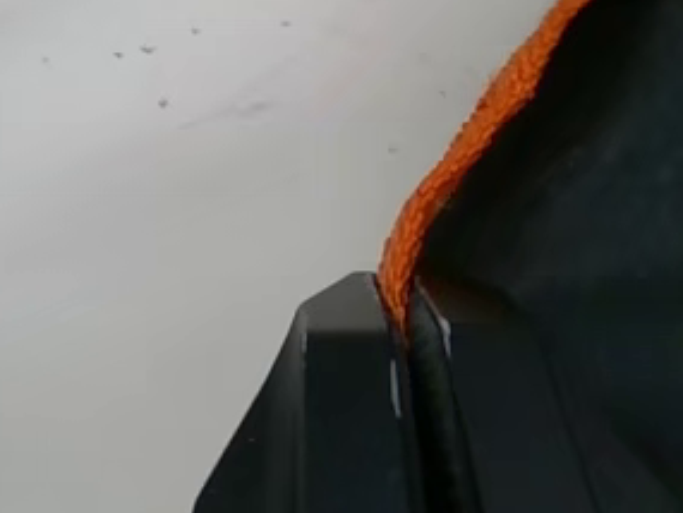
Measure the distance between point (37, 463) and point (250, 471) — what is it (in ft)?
0.198

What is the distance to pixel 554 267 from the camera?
103 millimetres

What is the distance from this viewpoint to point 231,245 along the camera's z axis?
12.3cm

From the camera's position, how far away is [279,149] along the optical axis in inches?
5.03

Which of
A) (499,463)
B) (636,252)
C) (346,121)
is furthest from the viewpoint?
(346,121)

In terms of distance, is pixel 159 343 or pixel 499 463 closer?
pixel 499 463

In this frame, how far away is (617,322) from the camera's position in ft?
0.323

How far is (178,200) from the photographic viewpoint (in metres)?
0.128

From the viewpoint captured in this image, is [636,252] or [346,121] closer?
[636,252]

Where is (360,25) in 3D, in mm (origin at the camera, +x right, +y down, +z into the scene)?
(3, -33, 133)

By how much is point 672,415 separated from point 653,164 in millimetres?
28

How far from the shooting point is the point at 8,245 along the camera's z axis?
0.131 meters

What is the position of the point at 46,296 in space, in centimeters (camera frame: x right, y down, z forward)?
(-4.0, 0.5, 12.7)

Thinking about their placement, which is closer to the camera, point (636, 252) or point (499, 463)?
point (499, 463)

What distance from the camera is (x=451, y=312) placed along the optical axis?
78 millimetres

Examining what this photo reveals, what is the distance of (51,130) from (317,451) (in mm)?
90

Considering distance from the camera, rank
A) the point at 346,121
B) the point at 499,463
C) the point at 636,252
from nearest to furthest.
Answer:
the point at 499,463 → the point at 636,252 → the point at 346,121

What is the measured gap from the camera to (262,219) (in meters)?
0.124

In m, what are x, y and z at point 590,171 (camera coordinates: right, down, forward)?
(0.028, -0.010, 0.107)

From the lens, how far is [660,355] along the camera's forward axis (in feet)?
0.315

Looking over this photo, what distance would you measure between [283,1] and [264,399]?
81 millimetres

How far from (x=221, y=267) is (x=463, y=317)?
52mm
